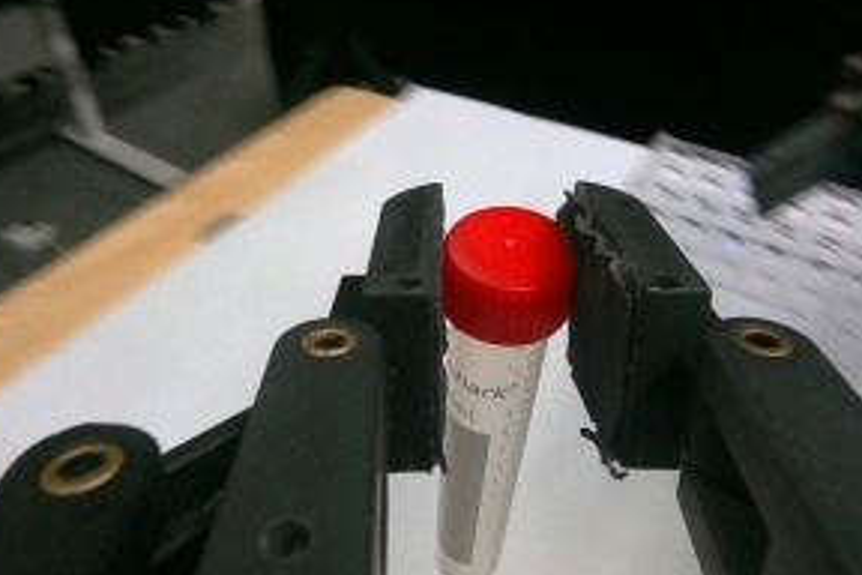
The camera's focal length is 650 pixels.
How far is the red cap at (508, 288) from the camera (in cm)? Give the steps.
Actual size ≈ 1.9 cm
Edges: (508, 208), (508, 342)
Apparent size = 342 - 208 = 134 px
Distance = focal length · actual size / apparent size = 650 · 1.9 / 134 = 9.2 cm
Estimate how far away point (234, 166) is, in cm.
57.9
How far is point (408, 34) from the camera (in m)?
1.425
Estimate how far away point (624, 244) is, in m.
0.081
